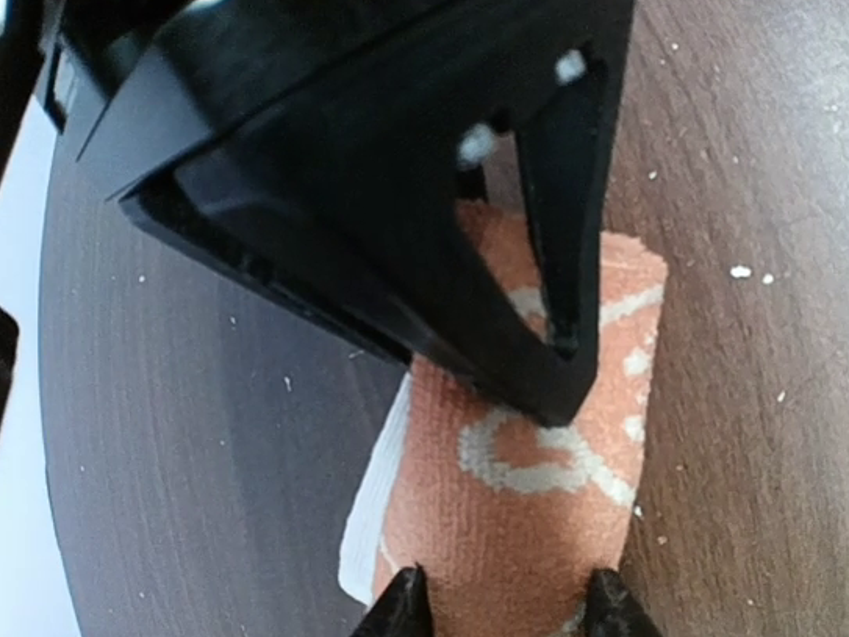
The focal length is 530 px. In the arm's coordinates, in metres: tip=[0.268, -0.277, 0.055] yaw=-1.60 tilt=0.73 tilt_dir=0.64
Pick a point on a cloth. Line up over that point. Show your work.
Cloth: at (510, 507)
Where the gripper would land: (506, 594)
Gap right in the picture ≈ 0.005 m
Gap up in the picture ≈ 0.021 m
Picture right, in the arm's axes = (cos(yaw), sin(yaw)) = (cos(-1.60), sin(-1.60)) = (-0.029, -1.000)
Picture up, in the arm's axes = (-sin(yaw), cos(yaw)) = (1.000, -0.029)
Move = gap right × picture right + gap up × picture up = 0.005 × (-0.029, -1.000) + 0.021 × (1.000, -0.029) = (0.021, -0.006) m
Goal = tip + move = (0.268, -0.277) + (0.021, -0.006) = (0.289, -0.283) m
Distance to move = √(0.021² + (-0.006)²) = 0.022 m
Lined up already (within 0.02 m)? 0.022 ≥ 0.02, so no
